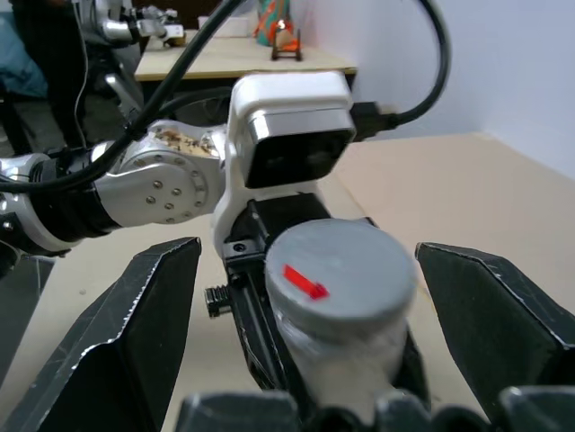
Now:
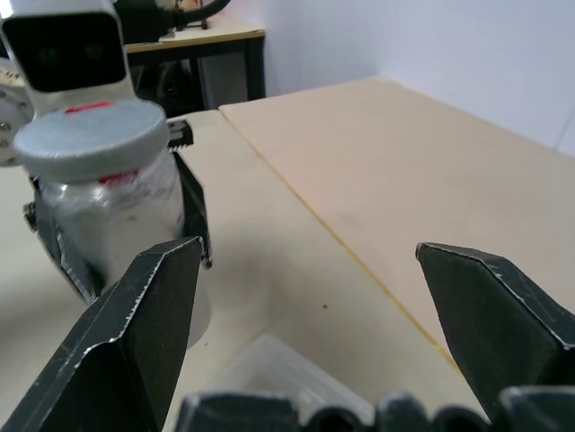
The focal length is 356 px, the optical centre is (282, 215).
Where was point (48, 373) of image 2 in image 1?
on the gripper
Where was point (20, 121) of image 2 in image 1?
[185, 184]
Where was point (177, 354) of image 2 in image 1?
on the gripper
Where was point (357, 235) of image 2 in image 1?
hidden
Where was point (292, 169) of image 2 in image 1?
[389, 226]
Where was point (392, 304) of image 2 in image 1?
hidden
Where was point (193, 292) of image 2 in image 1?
on the gripper
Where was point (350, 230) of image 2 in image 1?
hidden
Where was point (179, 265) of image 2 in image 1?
on the gripper
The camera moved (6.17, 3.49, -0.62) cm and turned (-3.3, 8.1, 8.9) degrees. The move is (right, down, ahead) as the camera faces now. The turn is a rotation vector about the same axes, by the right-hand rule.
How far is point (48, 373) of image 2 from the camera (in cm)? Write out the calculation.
Match in image 1: it moves with the camera, so can't triangulate
Depth ≈ 5.5 cm
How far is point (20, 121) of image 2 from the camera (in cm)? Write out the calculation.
Match in image 1: (185, 184)
Lens distortion: small
Corrected for the turn = (185, 184) rotated by (3.3, -8.1, -8.9) degrees = (122, 181)
Shift in x = 122 - 20 = 102 px
Pixels from centre = 122 - 282 = -160 px
Depth = (focal length × move right - pixels from centre × move ahead) / shift = (356 × 6.17 - (-160) × (-0.62)) / 102 = (2196.52 - 99.2) / 102 = 2097.32 / 102 = 20.6 cm
